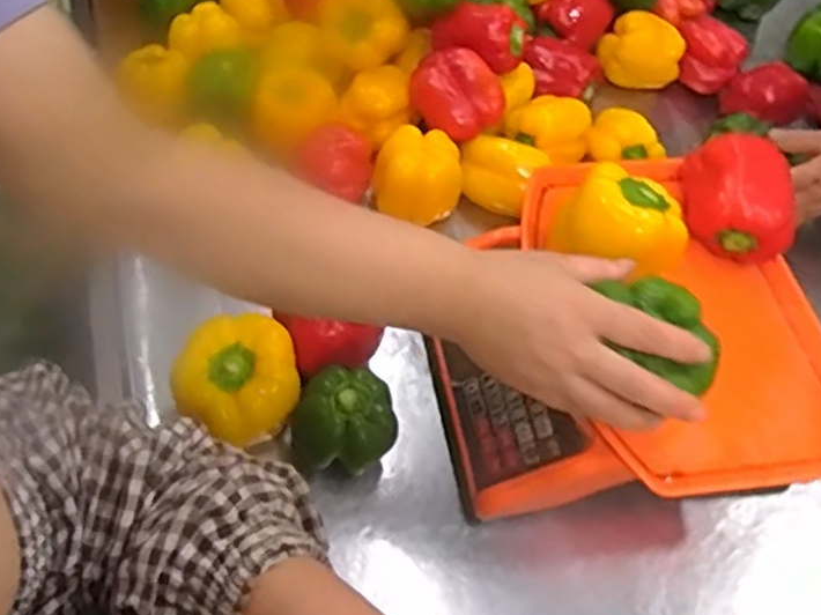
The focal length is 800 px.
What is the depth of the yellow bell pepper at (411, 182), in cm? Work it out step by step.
Edge pixels: (417, 127), (417, 225)
Physical size ≈ 9.7 cm
Size in pixels = 225 − 127 = 98 px
Depth = focal length × physical size / size in pixels = 800 × 9.7 / 98 = 79.2 cm
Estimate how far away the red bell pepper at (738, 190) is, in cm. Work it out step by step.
Edge pixels: (740, 132), (741, 264)
Physical size ≈ 10.7 cm
Size in pixels = √((741 − 740)² + (264 − 132)²) = 132 px
Depth = focal length × physical size / size in pixels = 800 × 10.7 / 132 = 64.8 cm
